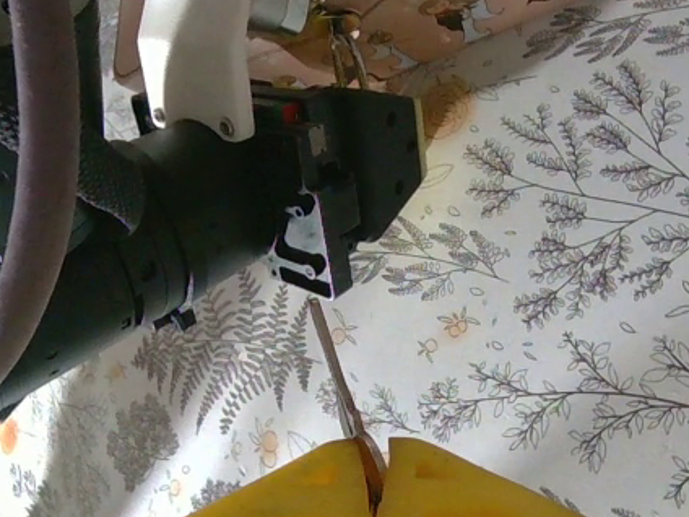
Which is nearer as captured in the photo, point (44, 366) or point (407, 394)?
point (44, 366)

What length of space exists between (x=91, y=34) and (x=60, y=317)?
0.08 m

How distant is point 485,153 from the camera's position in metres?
0.27

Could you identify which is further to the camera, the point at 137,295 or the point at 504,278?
the point at 504,278

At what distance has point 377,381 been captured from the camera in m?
0.28

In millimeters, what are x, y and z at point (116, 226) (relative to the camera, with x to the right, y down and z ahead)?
(-62, -9, 174)

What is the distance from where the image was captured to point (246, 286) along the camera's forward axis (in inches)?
13.88

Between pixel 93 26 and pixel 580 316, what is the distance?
0.18m

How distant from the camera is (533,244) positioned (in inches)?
9.67

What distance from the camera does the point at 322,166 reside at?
21.3 cm

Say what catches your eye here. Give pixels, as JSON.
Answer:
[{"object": "key", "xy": [340, 373]}]

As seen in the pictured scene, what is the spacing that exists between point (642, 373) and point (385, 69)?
170 mm

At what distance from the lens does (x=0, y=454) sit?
514 mm

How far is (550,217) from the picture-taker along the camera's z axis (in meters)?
0.24

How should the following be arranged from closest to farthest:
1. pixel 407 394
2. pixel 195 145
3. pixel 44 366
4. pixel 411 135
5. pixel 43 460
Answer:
pixel 44 366
pixel 195 145
pixel 411 135
pixel 407 394
pixel 43 460

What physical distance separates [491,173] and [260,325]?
0.489 ft

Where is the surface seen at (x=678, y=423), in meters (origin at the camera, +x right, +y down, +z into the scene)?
(0.108, 0.053, 0.202)

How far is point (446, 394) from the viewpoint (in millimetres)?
260
